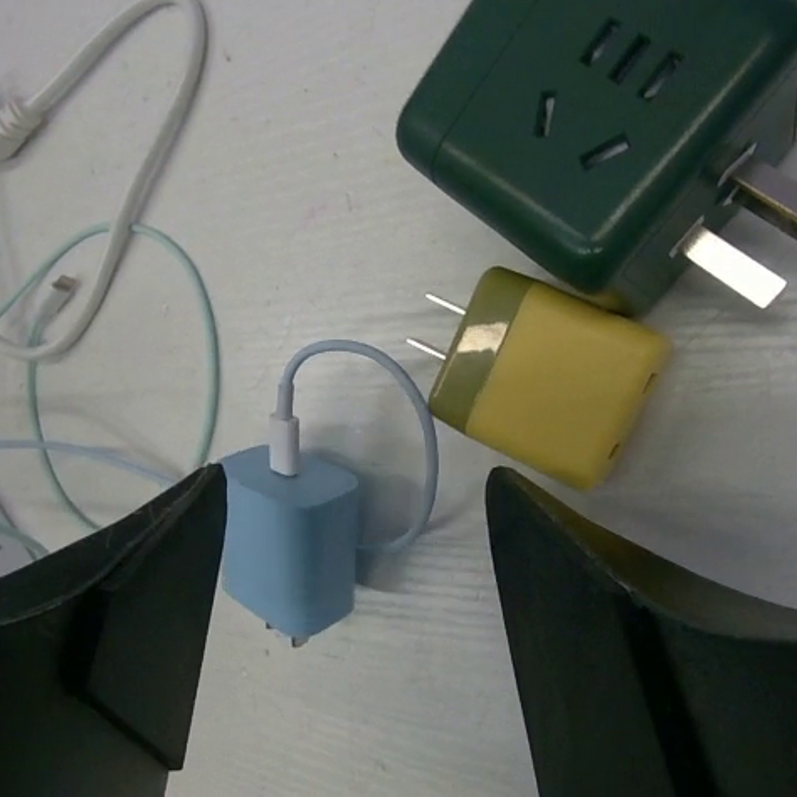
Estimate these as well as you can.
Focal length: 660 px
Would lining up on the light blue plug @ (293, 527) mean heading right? no
